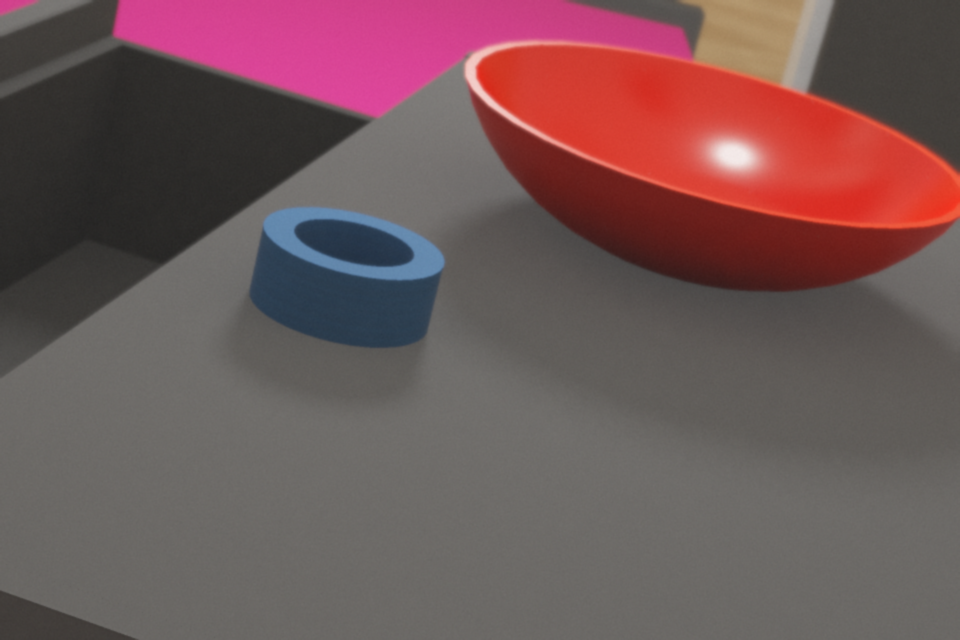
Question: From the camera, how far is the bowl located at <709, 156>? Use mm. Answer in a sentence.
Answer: From the viewpoint of this photo, the bowl located at <709, 156> is 774 mm away.

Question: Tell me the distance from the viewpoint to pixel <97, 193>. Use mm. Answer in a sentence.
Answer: The distance from the camera to pixel <97, 193> is 920 mm.

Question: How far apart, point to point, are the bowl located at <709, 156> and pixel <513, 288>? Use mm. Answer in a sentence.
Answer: The vector from the bowl located at <709, 156> to pixel <513, 288> has a length of 149 mm.

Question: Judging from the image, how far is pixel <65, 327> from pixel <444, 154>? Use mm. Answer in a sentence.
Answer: The real-world distance between pixel <65, 327> and pixel <444, 154> is approximately 174 mm.

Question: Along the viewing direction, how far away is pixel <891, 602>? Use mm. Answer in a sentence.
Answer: The estimated depth of pixel <891, 602> from the camera is 516 mm.

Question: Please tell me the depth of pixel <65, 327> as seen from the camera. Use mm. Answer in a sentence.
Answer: From the look of it, pixel <65, 327> is 840 mm from the camera.

